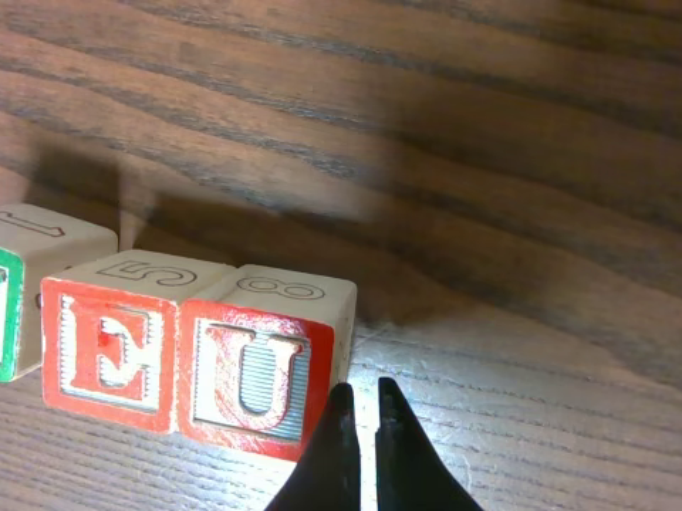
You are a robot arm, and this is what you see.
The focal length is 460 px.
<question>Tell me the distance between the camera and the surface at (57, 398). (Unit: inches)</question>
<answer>3.8</answer>
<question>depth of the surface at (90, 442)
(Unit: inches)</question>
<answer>5.4</answer>
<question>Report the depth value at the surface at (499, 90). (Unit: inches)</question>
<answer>3.9</answer>
